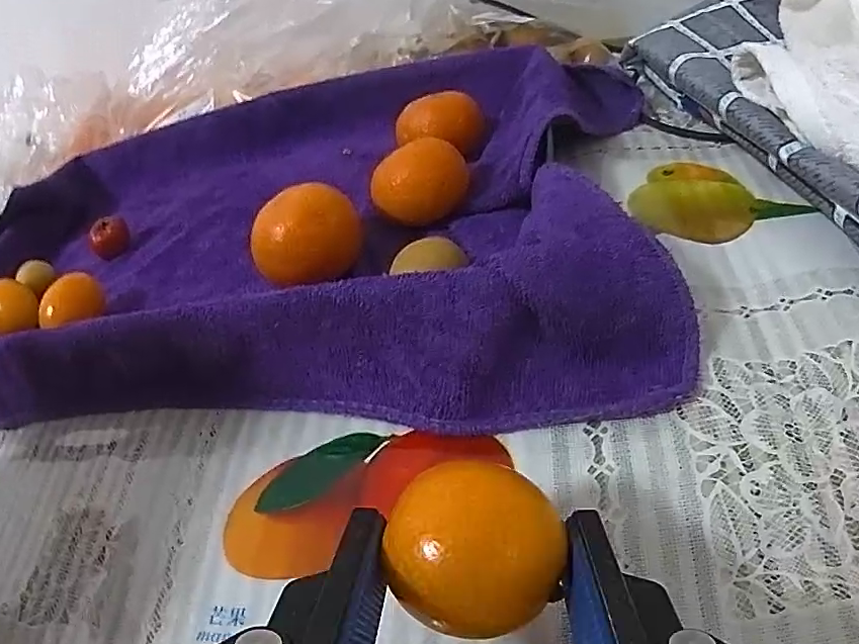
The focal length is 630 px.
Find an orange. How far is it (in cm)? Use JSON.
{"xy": [476, 545], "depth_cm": 10.2}
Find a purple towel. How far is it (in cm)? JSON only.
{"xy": [572, 316], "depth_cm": 15.9}
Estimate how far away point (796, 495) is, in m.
0.136
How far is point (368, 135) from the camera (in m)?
0.325
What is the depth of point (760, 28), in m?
0.262
